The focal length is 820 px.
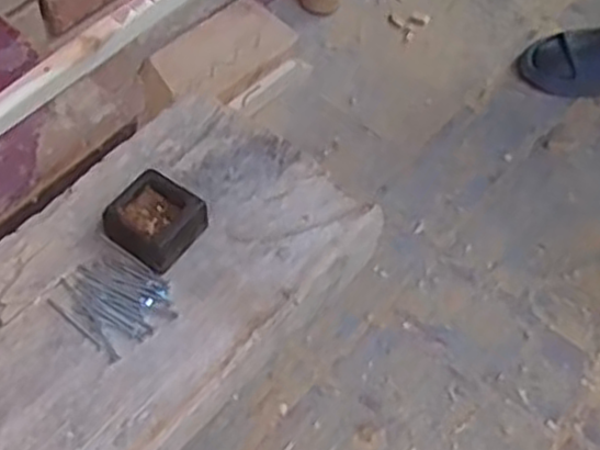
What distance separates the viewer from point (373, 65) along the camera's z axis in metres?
1.321

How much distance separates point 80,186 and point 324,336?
0.545m

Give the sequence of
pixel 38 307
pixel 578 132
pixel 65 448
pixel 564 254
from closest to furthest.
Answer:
1. pixel 65 448
2. pixel 38 307
3. pixel 564 254
4. pixel 578 132

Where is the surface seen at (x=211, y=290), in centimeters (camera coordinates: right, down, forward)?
(-5.2, 3.8, 47.8)

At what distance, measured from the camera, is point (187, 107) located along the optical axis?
564mm

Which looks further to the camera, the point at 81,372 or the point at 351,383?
the point at 351,383

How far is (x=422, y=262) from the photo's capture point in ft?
3.598

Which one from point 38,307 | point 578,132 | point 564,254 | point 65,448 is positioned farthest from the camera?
point 578,132

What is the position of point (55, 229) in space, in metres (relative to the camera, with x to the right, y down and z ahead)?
(-0.154, 0.004, 0.505)

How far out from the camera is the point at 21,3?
77.3 cm

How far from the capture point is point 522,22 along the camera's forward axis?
4.595 feet

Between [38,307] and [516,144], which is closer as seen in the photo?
[38,307]

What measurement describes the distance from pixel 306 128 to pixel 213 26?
0.207 meters

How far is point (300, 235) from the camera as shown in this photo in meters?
0.505

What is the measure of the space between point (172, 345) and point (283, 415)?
1.738 feet

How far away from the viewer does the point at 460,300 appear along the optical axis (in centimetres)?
107.0

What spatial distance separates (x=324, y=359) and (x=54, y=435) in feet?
1.978

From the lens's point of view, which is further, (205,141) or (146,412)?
(205,141)

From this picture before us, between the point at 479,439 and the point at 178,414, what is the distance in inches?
23.85

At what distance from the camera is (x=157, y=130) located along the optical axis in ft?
1.815

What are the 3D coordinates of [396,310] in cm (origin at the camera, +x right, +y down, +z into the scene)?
(11.4, 10.3, 104.8)

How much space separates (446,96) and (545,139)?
0.512ft

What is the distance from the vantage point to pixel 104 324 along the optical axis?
45.9 cm
